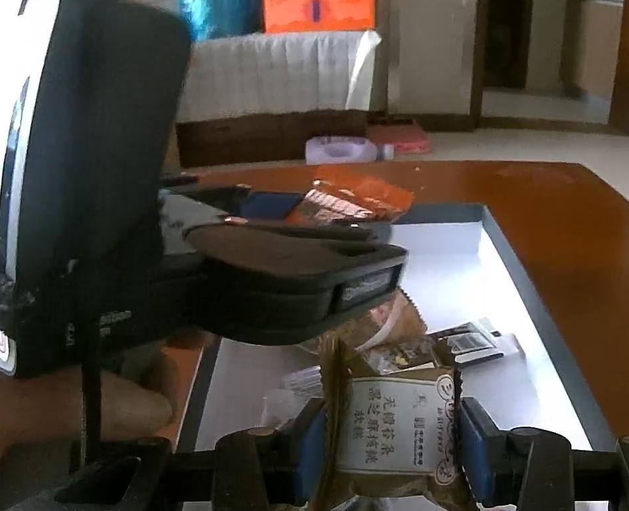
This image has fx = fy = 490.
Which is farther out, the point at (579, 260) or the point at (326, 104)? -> point at (326, 104)
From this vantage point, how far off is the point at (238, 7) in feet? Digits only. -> 6.3
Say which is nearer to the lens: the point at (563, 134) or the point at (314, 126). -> point at (314, 126)
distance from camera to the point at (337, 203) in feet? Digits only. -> 0.9
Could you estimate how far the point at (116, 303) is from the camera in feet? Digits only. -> 0.4
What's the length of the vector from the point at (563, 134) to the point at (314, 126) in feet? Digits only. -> 4.7
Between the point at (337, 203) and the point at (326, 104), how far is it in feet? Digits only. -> 6.1
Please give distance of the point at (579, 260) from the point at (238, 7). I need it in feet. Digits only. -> 6.3
